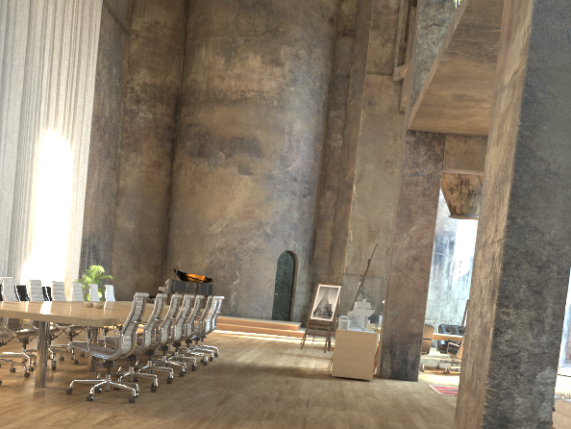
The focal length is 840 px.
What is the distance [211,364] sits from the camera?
12.5 m

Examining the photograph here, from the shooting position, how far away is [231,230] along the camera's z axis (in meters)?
27.0

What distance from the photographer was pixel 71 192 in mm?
22215

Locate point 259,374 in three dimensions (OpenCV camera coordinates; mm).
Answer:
(-367, 2219, 11628)

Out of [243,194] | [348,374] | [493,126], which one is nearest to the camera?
[493,126]

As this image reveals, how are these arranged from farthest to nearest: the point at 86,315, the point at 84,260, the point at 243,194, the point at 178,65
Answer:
the point at 178,65 > the point at 243,194 > the point at 84,260 > the point at 86,315

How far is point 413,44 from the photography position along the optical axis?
553 inches

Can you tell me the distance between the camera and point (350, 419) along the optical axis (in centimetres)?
797

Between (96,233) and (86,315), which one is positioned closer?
(86,315)

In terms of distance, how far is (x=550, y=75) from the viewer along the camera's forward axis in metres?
5.71

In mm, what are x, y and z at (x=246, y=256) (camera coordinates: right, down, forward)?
(-1234, 1325, 26908)

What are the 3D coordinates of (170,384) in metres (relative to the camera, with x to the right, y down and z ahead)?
(-1.30, 1.91, 9.40)

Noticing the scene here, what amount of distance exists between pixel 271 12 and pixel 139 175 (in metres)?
6.52

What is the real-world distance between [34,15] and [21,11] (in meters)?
0.68

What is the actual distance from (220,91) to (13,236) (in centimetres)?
1092

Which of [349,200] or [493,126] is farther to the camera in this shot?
[349,200]

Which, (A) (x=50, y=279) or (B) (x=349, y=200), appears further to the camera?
(B) (x=349, y=200)

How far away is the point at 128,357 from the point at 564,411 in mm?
4461

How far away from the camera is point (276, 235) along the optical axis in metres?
27.2

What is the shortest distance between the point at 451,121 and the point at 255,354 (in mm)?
5656

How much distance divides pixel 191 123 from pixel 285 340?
9559 millimetres

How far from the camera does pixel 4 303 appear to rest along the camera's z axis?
8.61 metres

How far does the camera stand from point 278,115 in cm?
2746
